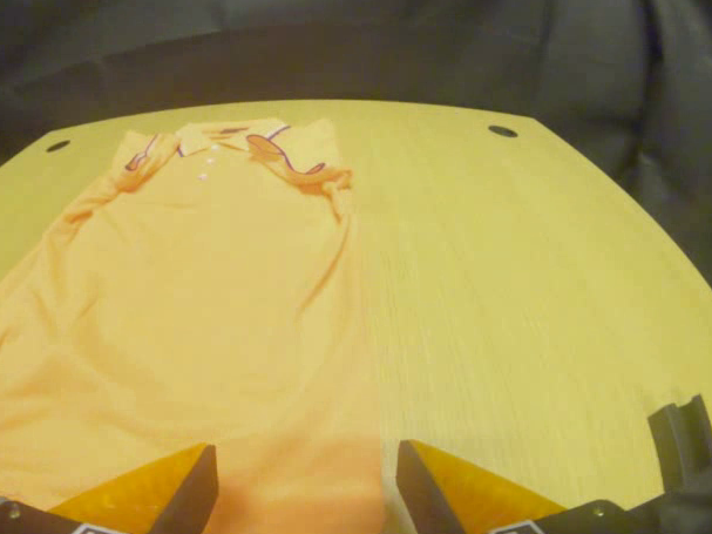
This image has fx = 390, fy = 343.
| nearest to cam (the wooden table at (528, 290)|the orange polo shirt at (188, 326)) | The orange polo shirt |
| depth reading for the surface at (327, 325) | 25 cm |
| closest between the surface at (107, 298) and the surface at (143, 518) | The surface at (143, 518) |
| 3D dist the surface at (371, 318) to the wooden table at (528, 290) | 14 cm |
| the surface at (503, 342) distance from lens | 24 cm |
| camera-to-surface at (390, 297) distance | 27 cm |
